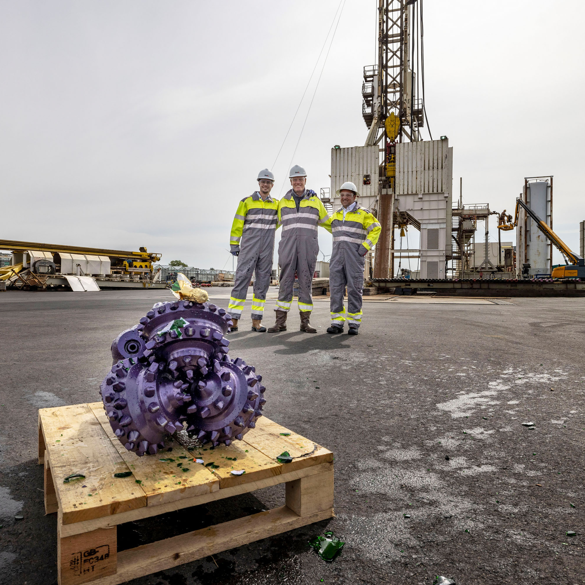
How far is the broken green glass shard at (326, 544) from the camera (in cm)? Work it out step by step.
Opposite edges: (311, 540), (332, 559)
Real size ≈ 9.1 cm
Size in pixels = √((332 − 311)² + (559 − 540)²) = 28 px
Focal length ≈ 430 px
Depth = focal length × real size / size in pixels = 430 × 9.1 / 28 = 139.8 cm
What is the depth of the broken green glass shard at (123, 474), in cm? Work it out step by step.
Opposite edges: (113, 476), (132, 473)
Real size ≈ 5.9 cm
Size in pixels = √((132 − 113)² + (476 − 473)²) = 19 px
Depth = focal length × real size / size in pixels = 430 × 5.9 / 19 = 133.5 cm
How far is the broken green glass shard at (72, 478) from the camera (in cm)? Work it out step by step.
Opposite edges: (63, 481), (85, 476)
Real size ≈ 6.9 cm
Size in pixels = √((85 − 63)² + (481 − 476)²) = 23 px
Depth = focal length × real size / size in pixels = 430 × 6.9 / 23 = 129.0 cm
